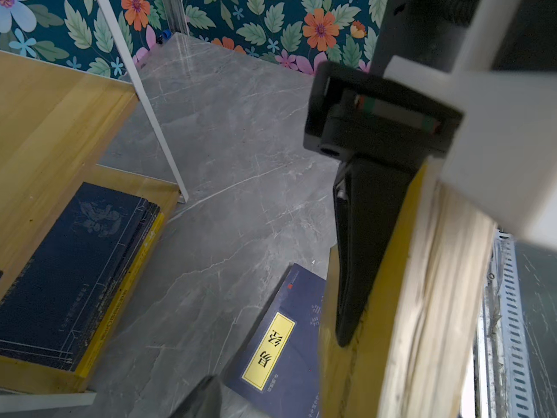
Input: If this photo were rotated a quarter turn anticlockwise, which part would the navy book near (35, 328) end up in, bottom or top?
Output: bottom
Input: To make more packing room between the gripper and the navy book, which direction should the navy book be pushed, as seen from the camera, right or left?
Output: left
